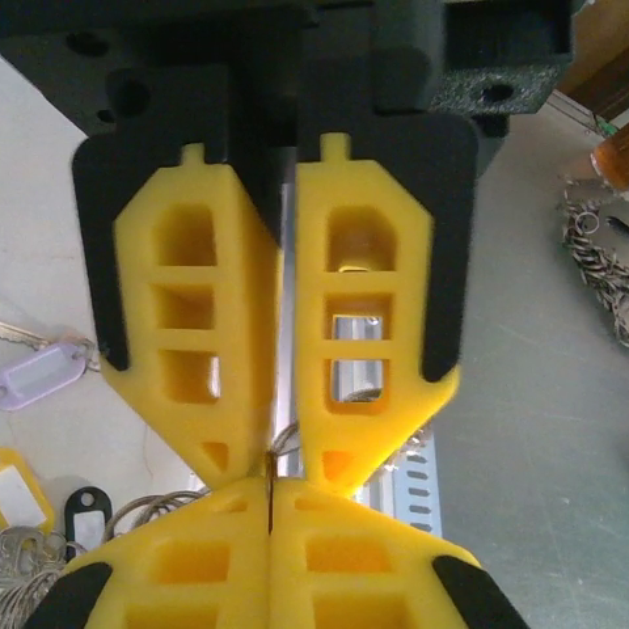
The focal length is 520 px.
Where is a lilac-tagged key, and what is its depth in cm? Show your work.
Position in the image: (51, 367)
Edges: (26, 357), (45, 394)
Size in the image = √((45 − 26)² + (394 − 357)²) = 42 px
Real size ≈ 2.2 cm
Distance = focal length × real size / size in the image = 520 × 2.2 / 42 = 27.2 cm
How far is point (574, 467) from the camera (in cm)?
42.4
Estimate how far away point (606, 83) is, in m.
0.89
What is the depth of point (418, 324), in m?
0.08
